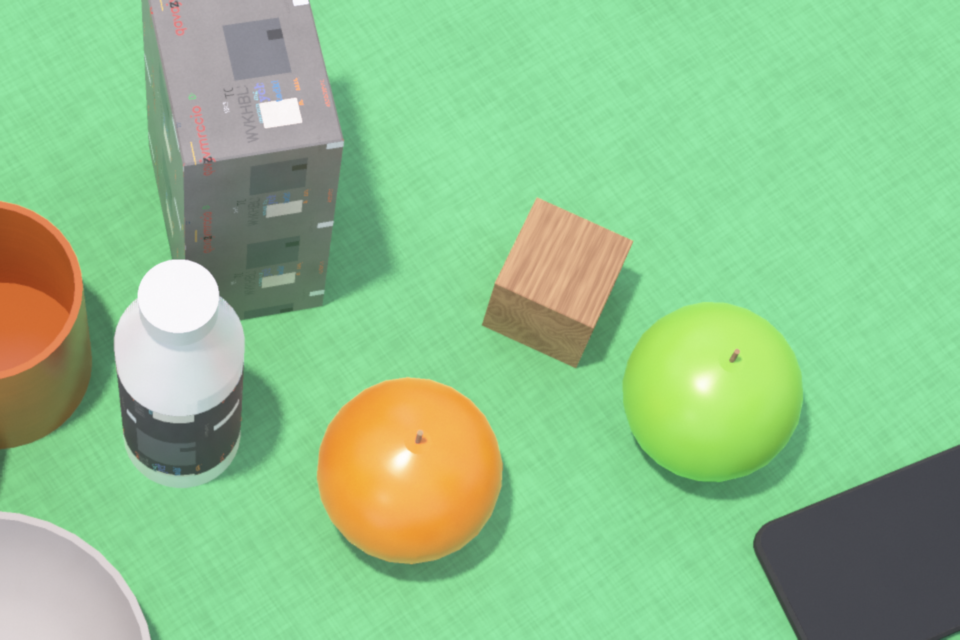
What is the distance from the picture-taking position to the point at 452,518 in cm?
84.6

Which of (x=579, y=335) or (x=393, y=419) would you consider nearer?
(x=393, y=419)

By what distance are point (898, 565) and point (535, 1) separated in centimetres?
32.8

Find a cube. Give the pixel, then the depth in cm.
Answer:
(556,282), 90.6 cm

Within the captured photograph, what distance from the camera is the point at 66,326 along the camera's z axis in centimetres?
83.5

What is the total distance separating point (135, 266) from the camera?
0.937 meters

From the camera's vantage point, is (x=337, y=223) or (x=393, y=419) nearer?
(x=393, y=419)

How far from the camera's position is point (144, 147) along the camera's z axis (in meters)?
0.961

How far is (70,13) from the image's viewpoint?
98.4 centimetres

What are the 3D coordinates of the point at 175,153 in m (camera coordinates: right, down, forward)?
(-0.120, -0.065, 0.809)

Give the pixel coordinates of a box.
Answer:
[244,146]

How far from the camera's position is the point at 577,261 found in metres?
0.912

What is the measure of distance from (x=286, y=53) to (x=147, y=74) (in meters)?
0.104

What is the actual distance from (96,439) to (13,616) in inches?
3.42

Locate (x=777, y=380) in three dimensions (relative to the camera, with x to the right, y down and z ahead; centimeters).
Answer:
(12.7, 2.6, 87.8)

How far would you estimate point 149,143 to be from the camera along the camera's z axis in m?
0.952

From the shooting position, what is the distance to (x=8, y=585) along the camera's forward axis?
857 mm

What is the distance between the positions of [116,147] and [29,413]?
153mm

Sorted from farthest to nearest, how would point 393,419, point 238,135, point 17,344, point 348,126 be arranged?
point 348,126, point 17,344, point 393,419, point 238,135
